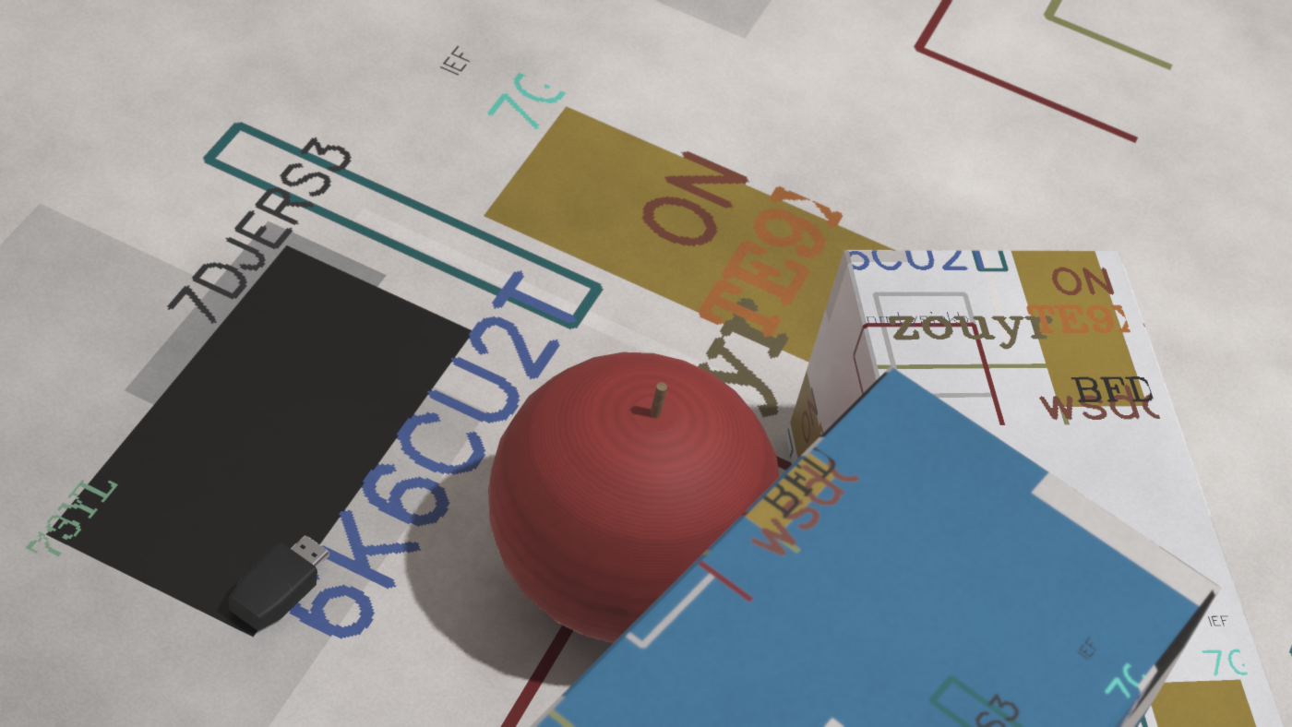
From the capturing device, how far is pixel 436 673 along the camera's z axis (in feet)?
1.808

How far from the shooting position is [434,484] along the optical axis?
0.587m

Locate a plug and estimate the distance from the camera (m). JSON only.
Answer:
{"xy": [277, 582], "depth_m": 0.552}

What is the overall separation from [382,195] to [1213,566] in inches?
10.34

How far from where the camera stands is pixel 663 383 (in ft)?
1.709

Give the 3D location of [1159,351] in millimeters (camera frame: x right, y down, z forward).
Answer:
(147, -4, 655)

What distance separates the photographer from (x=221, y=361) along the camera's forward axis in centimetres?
60.3

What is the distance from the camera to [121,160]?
643 millimetres

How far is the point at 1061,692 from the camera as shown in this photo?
321 millimetres

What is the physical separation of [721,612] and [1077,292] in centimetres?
26.1

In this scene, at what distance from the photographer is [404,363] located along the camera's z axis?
2.006 ft

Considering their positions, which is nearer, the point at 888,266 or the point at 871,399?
the point at 871,399

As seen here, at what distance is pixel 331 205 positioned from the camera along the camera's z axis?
64.4 cm

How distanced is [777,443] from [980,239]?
0.105m

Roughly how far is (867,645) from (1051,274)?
257 mm

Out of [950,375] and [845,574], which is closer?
[845,574]

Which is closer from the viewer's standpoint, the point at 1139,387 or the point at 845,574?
the point at 845,574

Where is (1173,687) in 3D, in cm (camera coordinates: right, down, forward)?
(11.3, 6.9, 48.7)
